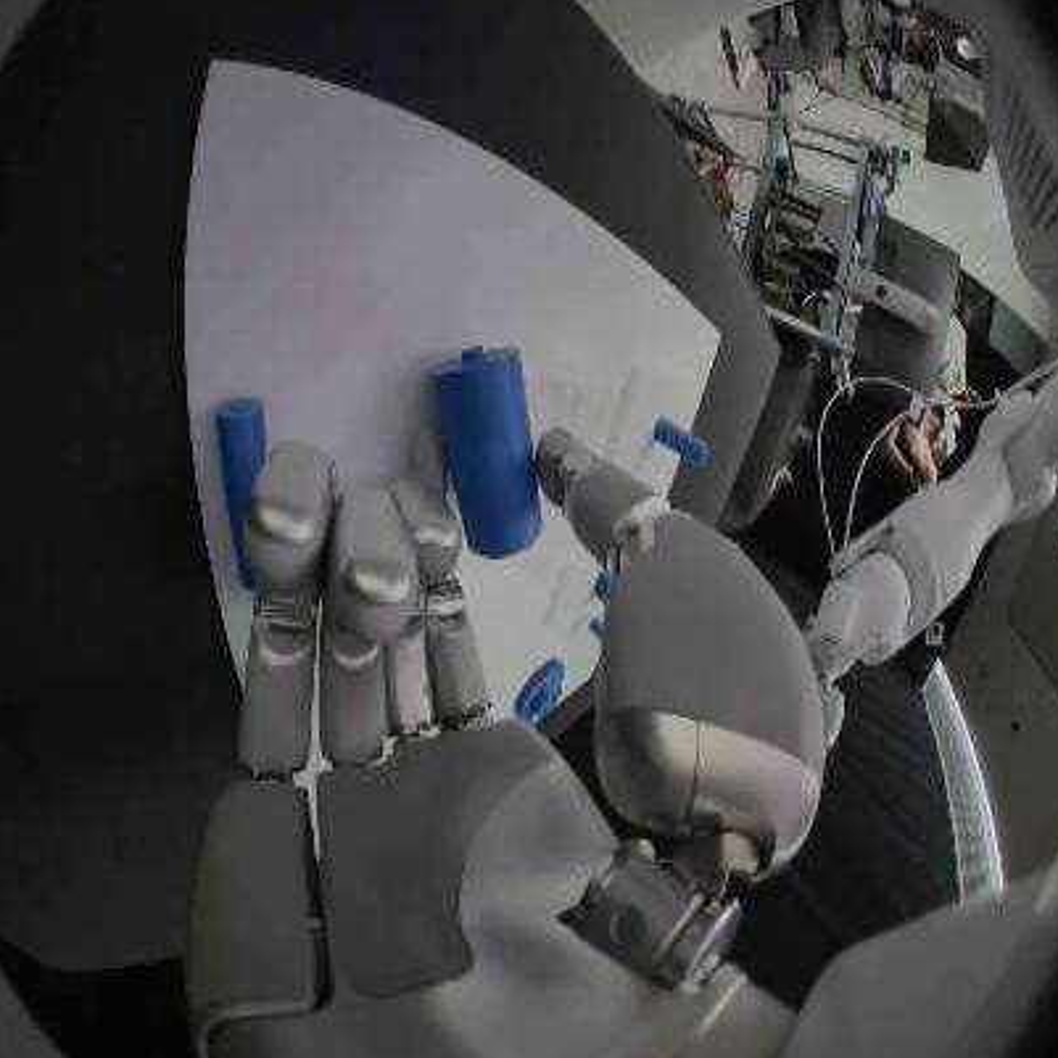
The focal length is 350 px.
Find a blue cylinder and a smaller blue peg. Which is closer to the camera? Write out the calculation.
Blue cylinder: pixel (492, 444), depth ≈ 12.3 cm
Smaller blue peg: pixel (241, 455), depth ≈ 8.2 cm
Comparison: 8.2 < 12.3
Closer to the camera: smaller blue peg
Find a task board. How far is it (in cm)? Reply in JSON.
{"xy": [346, 259], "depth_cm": 9.3}
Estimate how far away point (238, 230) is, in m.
0.070
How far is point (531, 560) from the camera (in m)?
0.228
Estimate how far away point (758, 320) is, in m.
0.360
